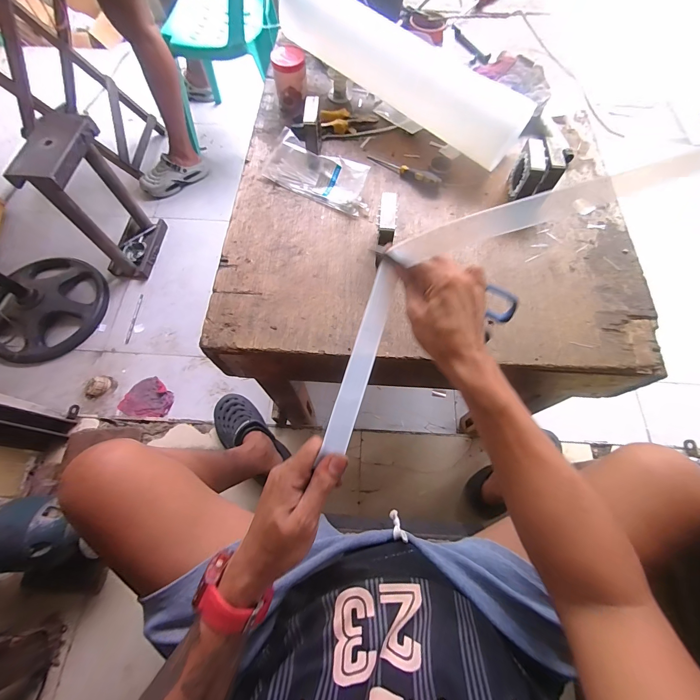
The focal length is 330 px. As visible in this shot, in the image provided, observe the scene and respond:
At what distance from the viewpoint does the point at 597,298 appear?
19.23 inches

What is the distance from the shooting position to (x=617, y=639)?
24.2 centimetres

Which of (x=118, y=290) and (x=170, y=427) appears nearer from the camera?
(x=170, y=427)

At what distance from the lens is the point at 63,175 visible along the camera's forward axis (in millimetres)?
894

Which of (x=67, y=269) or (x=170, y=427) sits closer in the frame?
(x=170, y=427)

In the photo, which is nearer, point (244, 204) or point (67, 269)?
point (244, 204)

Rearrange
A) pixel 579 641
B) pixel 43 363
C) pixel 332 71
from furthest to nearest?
pixel 43 363, pixel 332 71, pixel 579 641

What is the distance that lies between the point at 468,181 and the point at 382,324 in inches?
14.52

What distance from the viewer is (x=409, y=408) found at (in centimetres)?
108.3

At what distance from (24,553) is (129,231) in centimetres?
114.5

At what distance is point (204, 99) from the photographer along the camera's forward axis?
1.678m

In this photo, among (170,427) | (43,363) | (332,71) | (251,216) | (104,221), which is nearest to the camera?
(251,216)

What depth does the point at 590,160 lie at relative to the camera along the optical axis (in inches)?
23.87

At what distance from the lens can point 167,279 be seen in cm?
128.5

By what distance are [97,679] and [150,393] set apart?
27.96 inches

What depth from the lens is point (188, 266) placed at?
1.282 m

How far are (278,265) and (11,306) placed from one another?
4.384 feet

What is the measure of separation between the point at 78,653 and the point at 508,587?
3.064 ft

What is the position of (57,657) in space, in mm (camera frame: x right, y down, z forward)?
(-631, 663, 719)

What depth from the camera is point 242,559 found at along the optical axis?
0.294m

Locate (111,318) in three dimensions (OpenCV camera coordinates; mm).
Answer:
(-891, -117, 1243)

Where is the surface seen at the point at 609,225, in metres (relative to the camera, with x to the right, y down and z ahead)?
(0.424, -0.203, 0.545)

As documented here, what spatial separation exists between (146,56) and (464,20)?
1.078 metres
